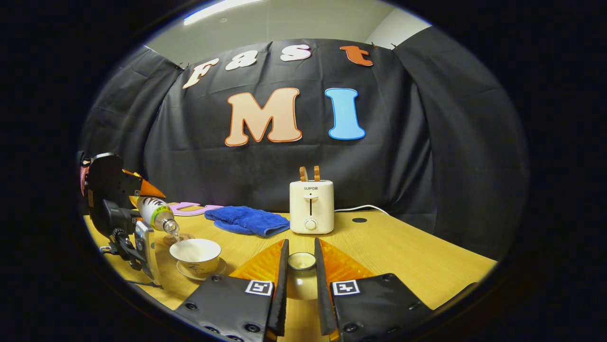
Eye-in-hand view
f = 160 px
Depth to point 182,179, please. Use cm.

About 75.1 centimetres.

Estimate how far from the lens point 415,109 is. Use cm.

About 56.6 centimetres.

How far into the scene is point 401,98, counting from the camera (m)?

About 0.580 metres.

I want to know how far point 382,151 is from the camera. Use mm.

About 612 millimetres.

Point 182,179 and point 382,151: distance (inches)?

About 45.6 inches.

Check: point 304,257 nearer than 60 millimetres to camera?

No.

